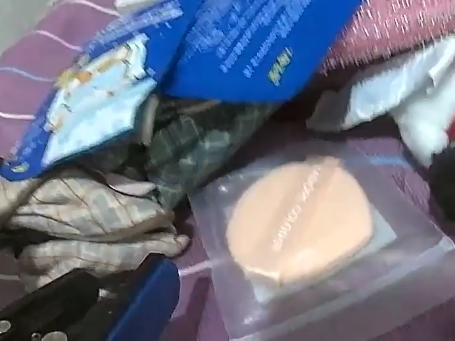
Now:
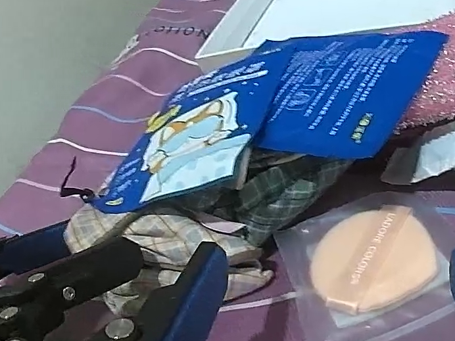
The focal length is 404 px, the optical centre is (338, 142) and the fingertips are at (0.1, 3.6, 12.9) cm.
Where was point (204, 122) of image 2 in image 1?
[110, 70]
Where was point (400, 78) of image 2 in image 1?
[328, 11]
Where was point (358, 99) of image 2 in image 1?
[278, 36]
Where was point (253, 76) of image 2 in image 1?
[166, 18]
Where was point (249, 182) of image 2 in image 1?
[156, 136]
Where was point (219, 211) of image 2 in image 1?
[130, 171]
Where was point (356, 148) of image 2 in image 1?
[273, 90]
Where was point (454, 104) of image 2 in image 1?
[390, 39]
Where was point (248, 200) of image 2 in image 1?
[156, 156]
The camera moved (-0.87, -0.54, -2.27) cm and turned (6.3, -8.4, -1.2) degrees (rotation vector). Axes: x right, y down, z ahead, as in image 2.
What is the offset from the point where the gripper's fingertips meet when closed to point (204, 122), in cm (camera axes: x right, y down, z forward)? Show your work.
Match in image 1: (110, 70)
Lens distortion: too large to triangulate
Depth ≈ 18.8 cm
Right of the camera ≈ -6.5 cm
Down from the camera ≈ -0.9 cm
Offset = (right, down, depth) - fingertips = (-6.5, -0.9, 18.8) - (0.1, 3.6, 12.9) = (-6.6, -4.5, 5.9) cm
If I closed now, would that point be between the fingertips? no
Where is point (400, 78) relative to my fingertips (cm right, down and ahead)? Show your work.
Match in image 1: (328, 11)
Lens distortion: too large to triangulate
Depth ≈ 17.3 cm
Right of the camera = (x - centre x) · depth / focal length = (400 - 338) · 17.3 / 404 = 2.7 cm
Down from the camera = (y - centre y) · depth / focal length = (78 - 142) · 17.3 / 404 = -2.7 cm
Offset = (right, down, depth) - fingertips = (2.7, -2.7, 17.3) - (0.1, 3.6, 12.9) = (2.6, -6.3, 4.4) cm
If I closed now, would that point be between the fingertips? no
